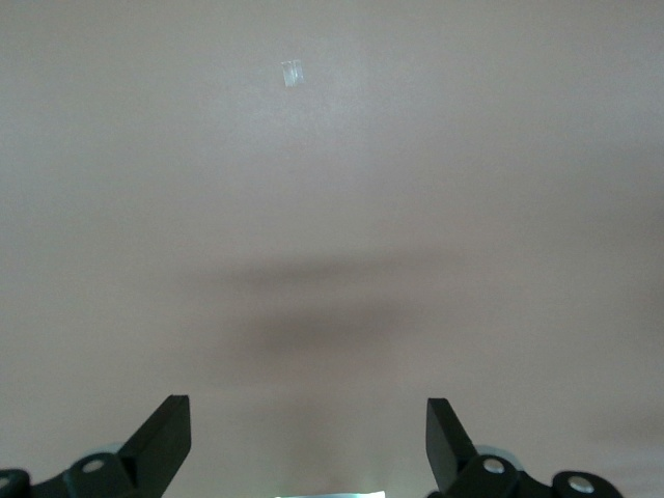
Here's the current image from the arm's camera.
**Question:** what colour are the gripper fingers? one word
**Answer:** black

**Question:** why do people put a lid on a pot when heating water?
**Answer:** It traps heat and steam so the water boils faster.

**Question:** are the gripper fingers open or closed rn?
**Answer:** open, spread apart

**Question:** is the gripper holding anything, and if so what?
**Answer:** nothing, it's empty

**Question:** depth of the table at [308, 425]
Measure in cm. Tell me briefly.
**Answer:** About 63.3 centimetres.

